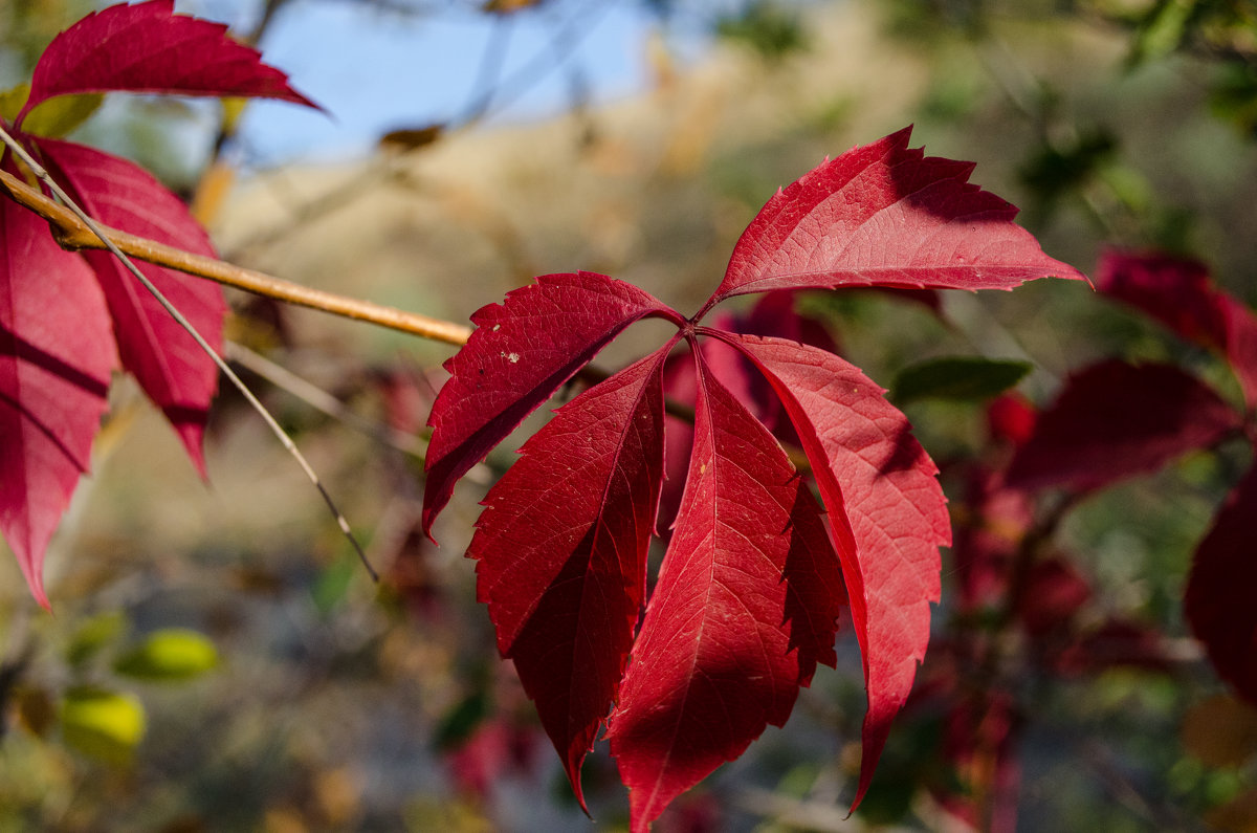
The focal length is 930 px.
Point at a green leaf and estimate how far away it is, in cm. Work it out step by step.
Position in the image: (957, 379)
Edges: (892, 387), (1032, 368)
Span in the image = √((1032 − 892)² + (387 − 368)²) = 141 px
Actual span ≈ 3.4 cm
Depth = focal length × actual span / span in the image = 930 × 3.4 / 141 = 22.4 cm
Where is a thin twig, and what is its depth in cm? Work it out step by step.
Position in the image: (321, 399)
Edges: (222, 346), (421, 455)
Span in the image = √((421 − 222)² + (455 − 346)²) = 227 px
Actual span ≈ 6.6 cm
Depth = focal length × actual span / span in the image = 930 × 6.6 / 227 = 27.0 cm
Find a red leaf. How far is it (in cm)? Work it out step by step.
Position in the image: (868, 514)
Edges: (823, 352), (861, 797)
Span in the image = √((861 − 823)² + (797 − 352)²) = 447 px
Actual span ≈ 7.9 cm
Depth = focal length × actual span / span in the image = 930 × 7.9 / 447 = 16.4 cm
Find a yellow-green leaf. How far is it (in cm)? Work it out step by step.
Position in the image: (169, 656)
Edges: (113, 665), (216, 650)
Span in the image = √((216 − 113)² + (665 − 650)²) = 104 px
Actual span ≈ 3.6 cm
Depth = focal length × actual span / span in the image = 930 × 3.6 / 104 = 32.2 cm
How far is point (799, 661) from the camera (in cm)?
16.7
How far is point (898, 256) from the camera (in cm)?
16.8
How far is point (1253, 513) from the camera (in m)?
0.22
